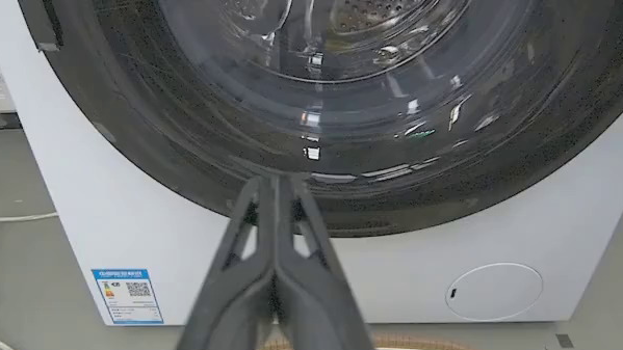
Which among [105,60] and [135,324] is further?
[135,324]

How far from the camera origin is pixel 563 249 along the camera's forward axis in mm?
579

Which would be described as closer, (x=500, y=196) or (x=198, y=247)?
(x=500, y=196)

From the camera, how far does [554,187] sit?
20.46 inches

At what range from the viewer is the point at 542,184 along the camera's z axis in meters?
0.52

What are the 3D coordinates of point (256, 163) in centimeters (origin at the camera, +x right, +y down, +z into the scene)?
(-5.2, -1.0, 46.3)

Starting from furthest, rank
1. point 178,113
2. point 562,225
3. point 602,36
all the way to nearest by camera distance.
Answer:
point 562,225 > point 178,113 > point 602,36

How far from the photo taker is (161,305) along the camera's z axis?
63.1 cm

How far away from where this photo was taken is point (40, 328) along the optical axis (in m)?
0.69

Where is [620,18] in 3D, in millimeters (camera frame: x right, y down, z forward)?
(223, -114, 369)

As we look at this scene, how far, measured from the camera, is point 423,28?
45.6 centimetres

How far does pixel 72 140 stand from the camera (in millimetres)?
477

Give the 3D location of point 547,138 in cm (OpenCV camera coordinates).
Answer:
(19.5, -3.0, 42.8)

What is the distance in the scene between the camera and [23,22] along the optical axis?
0.40m

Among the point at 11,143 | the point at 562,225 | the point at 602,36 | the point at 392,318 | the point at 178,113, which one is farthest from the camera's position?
the point at 11,143

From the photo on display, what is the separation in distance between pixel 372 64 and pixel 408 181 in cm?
11.4

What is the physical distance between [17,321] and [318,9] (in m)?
0.61

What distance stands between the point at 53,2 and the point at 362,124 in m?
0.28

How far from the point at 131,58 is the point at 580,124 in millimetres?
370

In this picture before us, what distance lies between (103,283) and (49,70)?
0.29 metres

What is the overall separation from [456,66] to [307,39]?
13.7 cm

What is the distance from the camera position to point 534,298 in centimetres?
63.2
